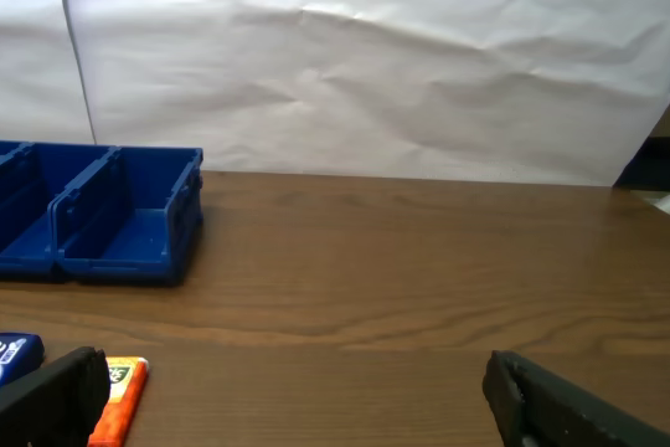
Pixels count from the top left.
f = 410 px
**If this photo were printed on thin paper and viewed from the printed side, on which side would the blue pack be: right or left?
[A] left
[B] right**
A

**Would rotating the camera to the left push the orange box at pixel (127, 366) further from the centre of view?
[A] yes
[B] no**
B

